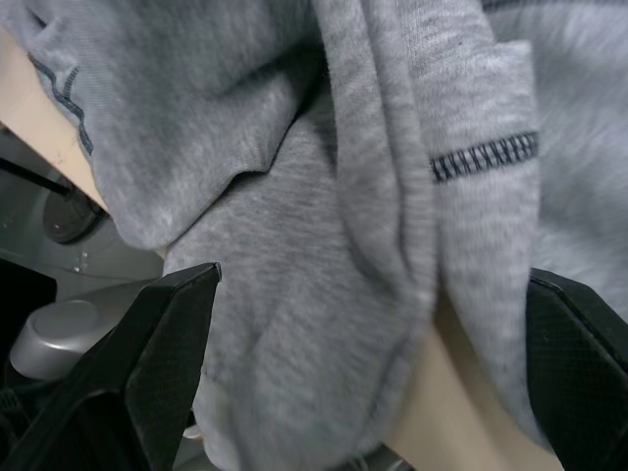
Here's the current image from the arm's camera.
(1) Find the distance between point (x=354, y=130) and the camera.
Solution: 8.4 cm
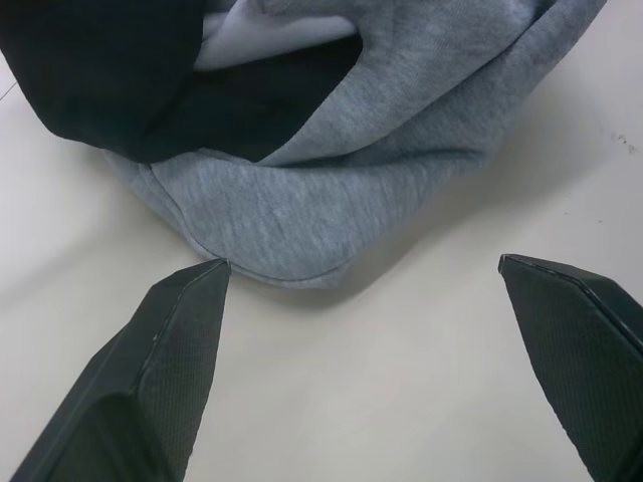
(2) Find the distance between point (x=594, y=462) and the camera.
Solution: 6.8 cm
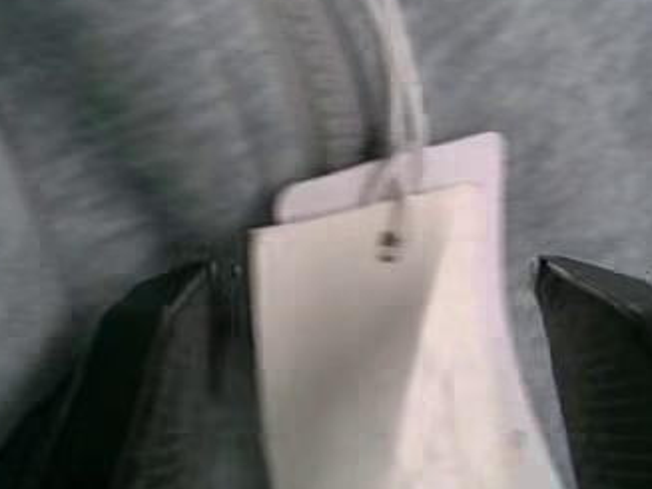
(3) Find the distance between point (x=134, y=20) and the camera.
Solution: 9.1 cm
